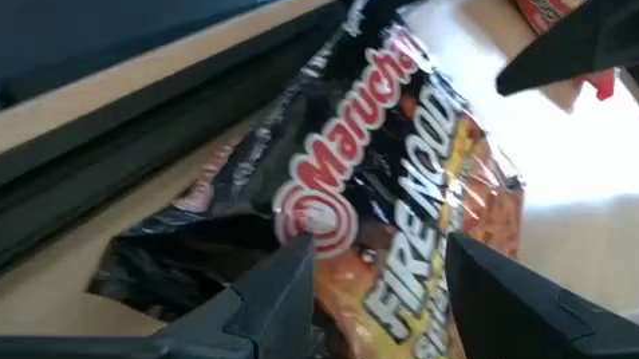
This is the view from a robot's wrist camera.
**Question:** Estimate the distance that separates pixel <552, 328> and pixel <202, 272>. [cm] Leave out the unit.
**Answer:** 7.6

**Question:** In terms of depth, which comes first from the camera: pixel <89, 198> or pixel <552, 328>?
**Answer:** pixel <552, 328>

**Question:** How far off is pixel <457, 265> from pixel <197, 302> in cm? Leave out the unit.
**Answer:** 6.4

**Question:** For this image, determine the depth of pixel <302, 221>. [cm] Leave out the unit.
**Answer:** 11.1

**Question:** Camera-to-pixel <197, 302> range in cm? Leave out the unit.
**Answer:** 11.0

**Question:** In this picture, how far from the camera is pixel <202, 272> in cm? Leave out the unit.
**Answer:** 10.5

